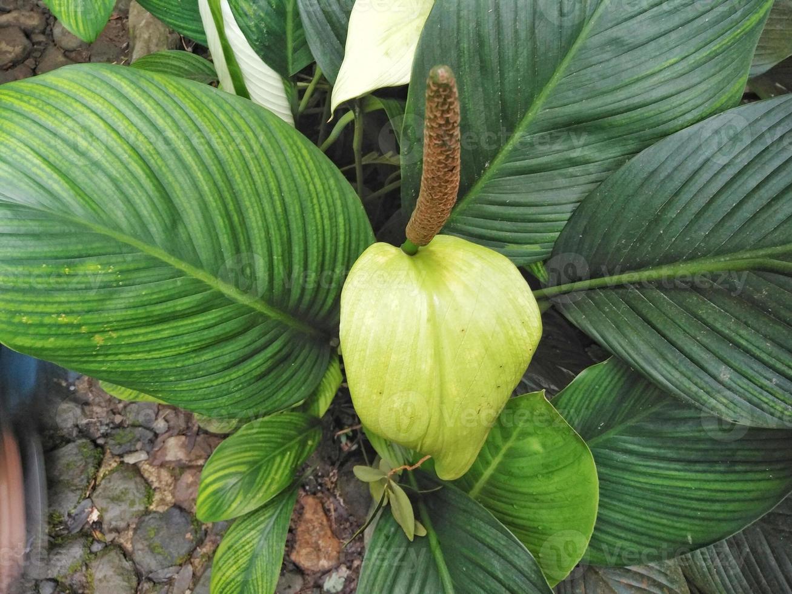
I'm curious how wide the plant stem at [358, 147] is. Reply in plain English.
Looks like 0.009 metres.
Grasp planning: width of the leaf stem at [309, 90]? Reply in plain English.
My estimate is 0.008 metres.
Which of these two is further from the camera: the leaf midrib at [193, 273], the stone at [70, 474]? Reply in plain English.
That's the stone.
